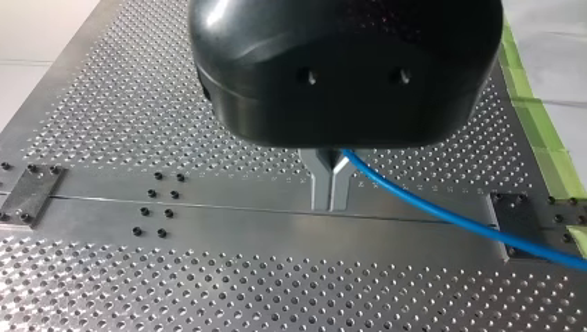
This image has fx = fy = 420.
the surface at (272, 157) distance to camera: 605 mm
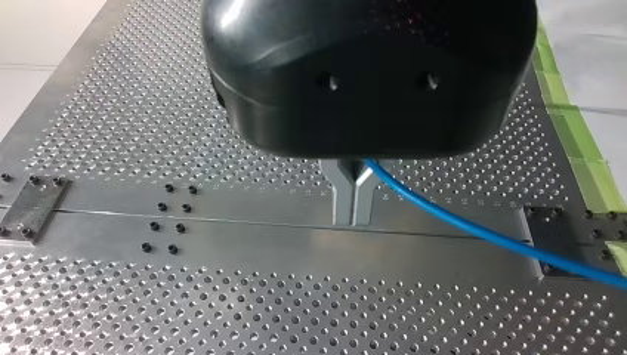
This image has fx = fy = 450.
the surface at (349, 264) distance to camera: 509 mm
